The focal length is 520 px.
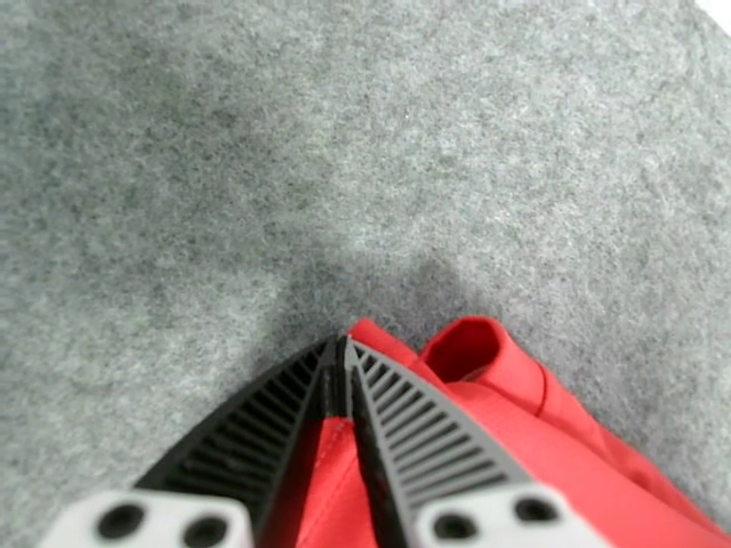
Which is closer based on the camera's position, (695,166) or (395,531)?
(395,531)

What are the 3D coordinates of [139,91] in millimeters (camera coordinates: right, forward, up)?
(-59, 143, 48)

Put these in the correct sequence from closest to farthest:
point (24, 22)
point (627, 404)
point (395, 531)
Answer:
point (395, 531) < point (24, 22) < point (627, 404)

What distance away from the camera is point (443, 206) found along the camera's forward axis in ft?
0.539

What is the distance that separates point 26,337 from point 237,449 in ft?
0.274

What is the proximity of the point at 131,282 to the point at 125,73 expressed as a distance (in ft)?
0.187

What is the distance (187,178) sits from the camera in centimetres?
14.6

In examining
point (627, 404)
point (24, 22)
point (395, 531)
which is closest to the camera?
point (395, 531)

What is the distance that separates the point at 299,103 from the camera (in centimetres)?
15.4

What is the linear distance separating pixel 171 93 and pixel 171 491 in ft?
0.362

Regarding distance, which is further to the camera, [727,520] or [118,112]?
[727,520]

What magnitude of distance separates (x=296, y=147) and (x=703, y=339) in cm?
15.8

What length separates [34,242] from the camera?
13.6cm

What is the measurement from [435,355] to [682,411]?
10.1 centimetres

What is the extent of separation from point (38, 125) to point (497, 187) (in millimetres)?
133

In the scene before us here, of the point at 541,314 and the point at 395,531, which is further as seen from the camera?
the point at 541,314

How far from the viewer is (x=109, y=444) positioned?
139 mm

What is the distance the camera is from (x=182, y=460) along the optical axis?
0.082 meters

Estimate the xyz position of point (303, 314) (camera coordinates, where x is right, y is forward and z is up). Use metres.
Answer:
(-0.016, 0.153, -0.014)

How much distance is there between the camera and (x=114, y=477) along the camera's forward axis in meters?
0.139

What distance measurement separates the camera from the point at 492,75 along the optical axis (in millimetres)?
170

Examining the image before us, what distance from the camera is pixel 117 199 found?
0.141 meters

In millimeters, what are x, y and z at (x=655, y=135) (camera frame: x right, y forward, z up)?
(105, 184, 47)
